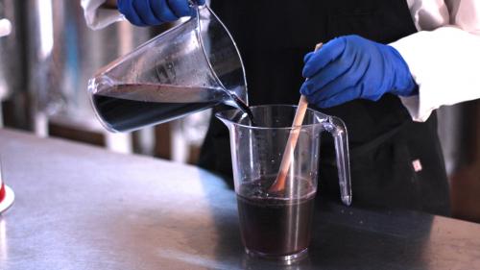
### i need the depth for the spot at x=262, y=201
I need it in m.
Roughly 1.28 metres from the viewpoint.

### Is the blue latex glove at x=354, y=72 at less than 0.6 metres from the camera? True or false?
False.

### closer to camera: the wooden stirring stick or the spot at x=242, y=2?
The wooden stirring stick is closer to the camera.

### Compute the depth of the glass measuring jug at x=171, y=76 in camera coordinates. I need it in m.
1.32 metres from the camera.

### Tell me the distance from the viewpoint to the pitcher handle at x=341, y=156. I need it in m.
About 1.29 metres from the camera.

